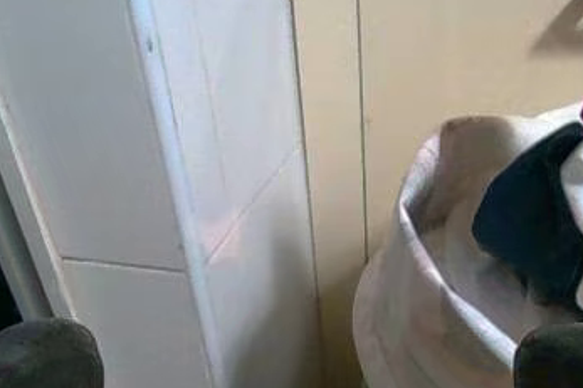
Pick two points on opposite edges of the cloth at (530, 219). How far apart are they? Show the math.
Actual size ≈ 8.6 cm
Edges: (528, 150), (534, 296)
Apparent size = sqrt((534 - 528)^2 + (296 - 150)^2) = 146 px
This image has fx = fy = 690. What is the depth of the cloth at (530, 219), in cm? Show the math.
Distance from the camera = focal length * actual size / apparent size = 690 * 8.6 / 146 = 40.6 cm
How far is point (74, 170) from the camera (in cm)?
51.4
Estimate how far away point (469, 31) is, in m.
0.569
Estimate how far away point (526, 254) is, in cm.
38.3
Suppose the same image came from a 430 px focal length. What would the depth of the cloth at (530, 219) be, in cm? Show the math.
Distance from the camera = focal length * actual size / apparent size = 430 * 8.6 / 146 = 25.3 cm
